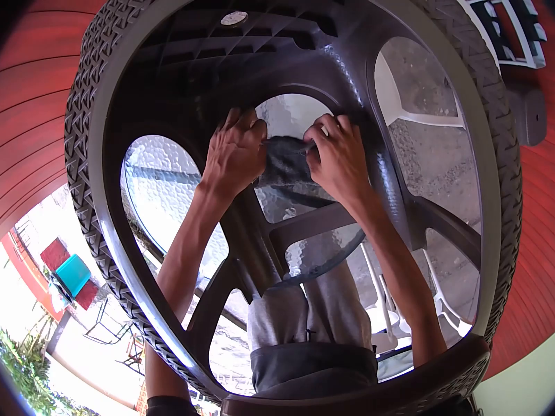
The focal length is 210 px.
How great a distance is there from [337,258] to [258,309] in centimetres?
24.9

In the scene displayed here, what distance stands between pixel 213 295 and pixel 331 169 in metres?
0.250

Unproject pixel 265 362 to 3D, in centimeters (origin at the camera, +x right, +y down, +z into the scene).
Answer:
(-3.6, 38.2, 42.4)

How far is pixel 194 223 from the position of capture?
268 mm

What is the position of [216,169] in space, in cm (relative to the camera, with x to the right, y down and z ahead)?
(-8.2, -5.1, 27.3)

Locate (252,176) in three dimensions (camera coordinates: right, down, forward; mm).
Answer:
(-35, -44, 292)

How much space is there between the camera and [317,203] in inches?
16.51

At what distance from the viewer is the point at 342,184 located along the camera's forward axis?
0.942 feet

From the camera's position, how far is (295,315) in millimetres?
512

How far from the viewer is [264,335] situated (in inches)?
18.60

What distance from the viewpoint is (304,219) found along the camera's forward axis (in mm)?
422

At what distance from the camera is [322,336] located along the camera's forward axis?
0.429m

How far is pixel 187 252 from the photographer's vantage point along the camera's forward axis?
264 mm

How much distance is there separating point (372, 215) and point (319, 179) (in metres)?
0.096

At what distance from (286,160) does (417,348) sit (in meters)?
0.403

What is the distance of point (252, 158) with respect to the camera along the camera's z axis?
28.2 centimetres
